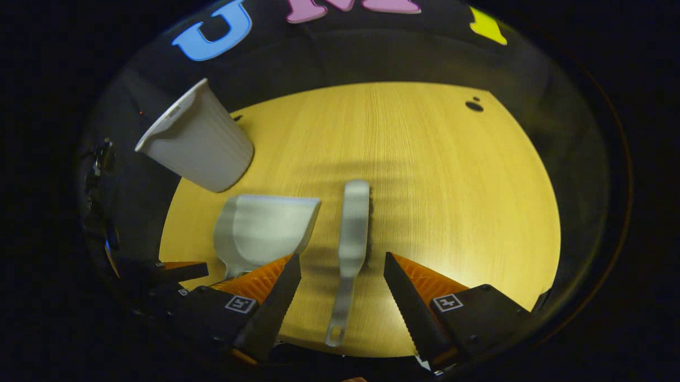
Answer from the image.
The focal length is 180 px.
The difference in camera distance, pixel column 334, row 88 minus pixel column 422, row 202, is 6.8 in.
Pixel column 265, row 231 is at a depth of 10.4 in.
Along the camera's viewing axis, pixel column 261, row 244 is 10.0 in out.
From where the picture was taken, pixel column 220, row 179 is about 11.9 in away.
Between pixel column 334, row 88 and pixel column 220, row 179, the distance is 15.4 in.
The straight-line distance between pixel column 422, row 202 and pixel column 265, row 231 is 9.9 in.
